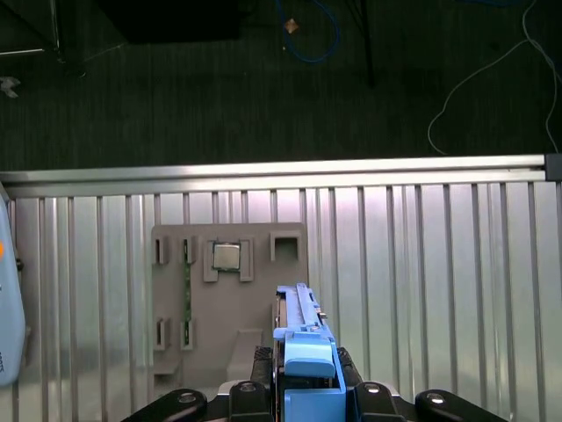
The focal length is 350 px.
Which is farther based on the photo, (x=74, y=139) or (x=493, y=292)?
(x=74, y=139)

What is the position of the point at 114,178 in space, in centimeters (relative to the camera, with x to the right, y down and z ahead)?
(-22.7, -5.0, 47.0)

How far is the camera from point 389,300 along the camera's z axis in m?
0.47

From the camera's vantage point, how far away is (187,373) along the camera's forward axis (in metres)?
0.46

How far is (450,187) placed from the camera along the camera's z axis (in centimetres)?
47.8

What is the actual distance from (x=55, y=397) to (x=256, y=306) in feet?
0.98

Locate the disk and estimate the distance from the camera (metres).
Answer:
(303,338), 0.134 metres

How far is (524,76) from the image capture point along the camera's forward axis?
4.350 ft

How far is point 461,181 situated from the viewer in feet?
1.57

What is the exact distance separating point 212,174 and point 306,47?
3.357 feet

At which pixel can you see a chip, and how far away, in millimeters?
(226,255), 451 millimeters

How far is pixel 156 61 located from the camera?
128.7 cm

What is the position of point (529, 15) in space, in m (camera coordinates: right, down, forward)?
(0.963, -0.774, 1.336)

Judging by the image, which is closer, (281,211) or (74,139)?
(281,211)

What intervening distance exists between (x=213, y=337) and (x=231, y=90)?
1.04 meters

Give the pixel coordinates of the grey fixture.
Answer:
(229, 300)

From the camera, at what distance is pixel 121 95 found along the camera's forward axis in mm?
1280

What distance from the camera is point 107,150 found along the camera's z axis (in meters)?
1.27

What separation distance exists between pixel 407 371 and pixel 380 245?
0.576ft

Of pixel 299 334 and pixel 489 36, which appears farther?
pixel 489 36
